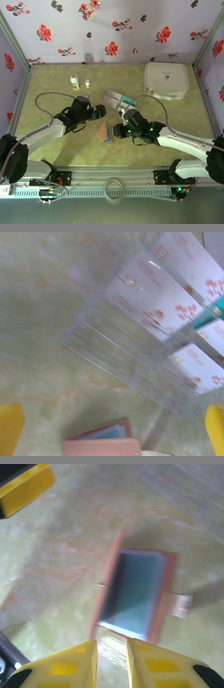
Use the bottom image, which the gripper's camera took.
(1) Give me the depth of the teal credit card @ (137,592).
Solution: 0.21 m
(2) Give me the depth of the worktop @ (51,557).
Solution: 0.30 m
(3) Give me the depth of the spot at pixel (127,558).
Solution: 0.22 m
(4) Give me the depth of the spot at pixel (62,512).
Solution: 0.30 m
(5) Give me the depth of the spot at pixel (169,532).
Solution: 0.20 m
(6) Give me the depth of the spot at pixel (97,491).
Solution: 0.27 m
